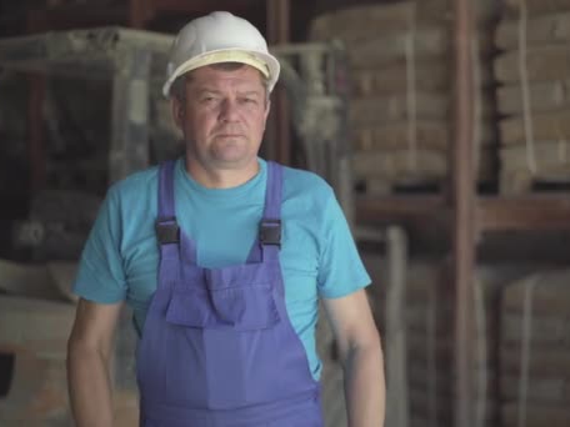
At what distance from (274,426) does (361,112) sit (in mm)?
3621

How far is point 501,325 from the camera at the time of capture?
197 inches

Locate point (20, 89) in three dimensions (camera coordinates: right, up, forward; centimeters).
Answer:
(-264, 124, 822)

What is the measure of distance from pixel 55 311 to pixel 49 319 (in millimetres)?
38

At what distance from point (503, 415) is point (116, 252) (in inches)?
136

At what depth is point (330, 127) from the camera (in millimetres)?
5002

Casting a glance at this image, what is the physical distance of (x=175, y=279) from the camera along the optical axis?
2.19 m

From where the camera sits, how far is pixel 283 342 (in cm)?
219

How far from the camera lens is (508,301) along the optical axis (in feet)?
16.1

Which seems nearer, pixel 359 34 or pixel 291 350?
pixel 291 350

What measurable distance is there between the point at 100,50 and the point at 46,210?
4.28ft

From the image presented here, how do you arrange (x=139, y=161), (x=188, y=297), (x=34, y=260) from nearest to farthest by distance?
(x=188, y=297) < (x=139, y=161) < (x=34, y=260)

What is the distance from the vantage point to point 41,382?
3363 mm

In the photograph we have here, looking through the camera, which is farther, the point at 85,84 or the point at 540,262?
the point at 85,84

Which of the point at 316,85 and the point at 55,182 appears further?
the point at 55,182

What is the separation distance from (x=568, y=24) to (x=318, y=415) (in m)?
3.11

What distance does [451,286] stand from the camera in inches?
201

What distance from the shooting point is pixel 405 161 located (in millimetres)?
5329

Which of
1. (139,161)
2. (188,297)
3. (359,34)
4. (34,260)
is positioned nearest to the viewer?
(188,297)

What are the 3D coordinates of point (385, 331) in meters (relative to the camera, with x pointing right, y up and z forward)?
(0.62, -0.73, 5.02)

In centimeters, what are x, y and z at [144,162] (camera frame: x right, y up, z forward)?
(-62, 22, 364)

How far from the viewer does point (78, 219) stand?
4563mm

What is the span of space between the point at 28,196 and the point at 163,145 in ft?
13.7
